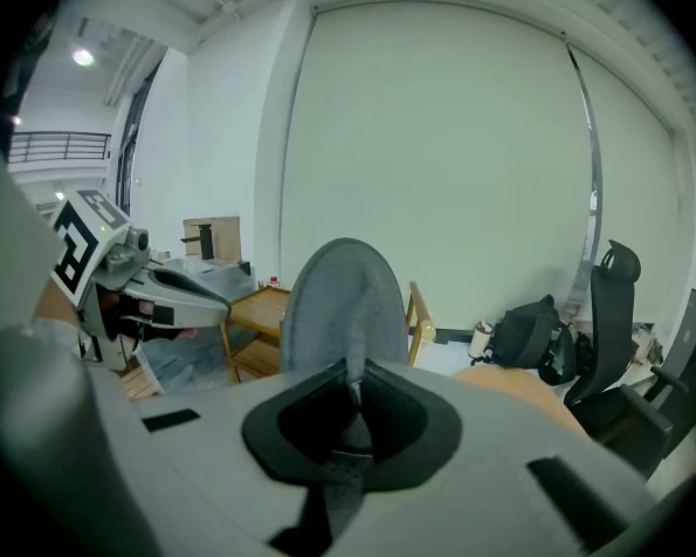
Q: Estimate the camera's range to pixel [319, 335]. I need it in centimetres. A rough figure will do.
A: 12
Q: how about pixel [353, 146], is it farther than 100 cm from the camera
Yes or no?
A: No
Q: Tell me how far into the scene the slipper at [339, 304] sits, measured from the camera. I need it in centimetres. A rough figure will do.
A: 13
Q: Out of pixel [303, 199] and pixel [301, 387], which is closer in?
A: pixel [301, 387]
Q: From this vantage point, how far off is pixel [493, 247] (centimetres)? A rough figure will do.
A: 66
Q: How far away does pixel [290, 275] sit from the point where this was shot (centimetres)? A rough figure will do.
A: 94
